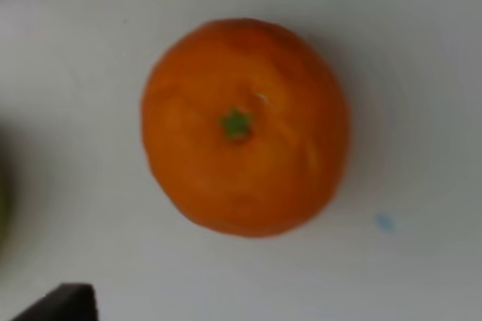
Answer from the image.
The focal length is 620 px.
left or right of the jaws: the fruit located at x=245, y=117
left
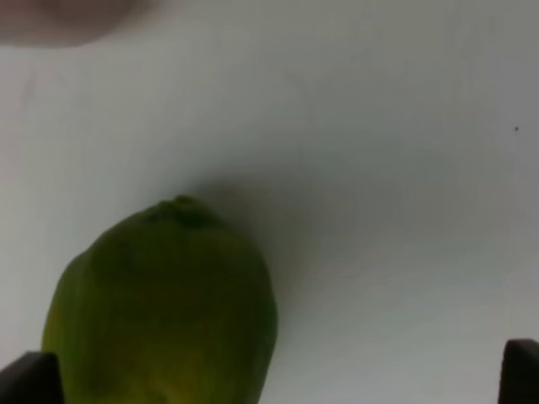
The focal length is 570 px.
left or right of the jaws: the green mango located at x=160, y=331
left
